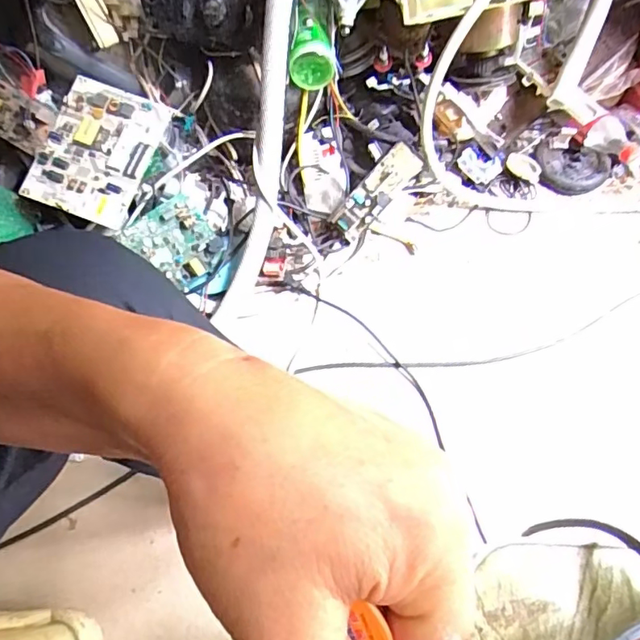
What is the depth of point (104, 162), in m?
0.75
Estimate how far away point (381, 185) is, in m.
0.86
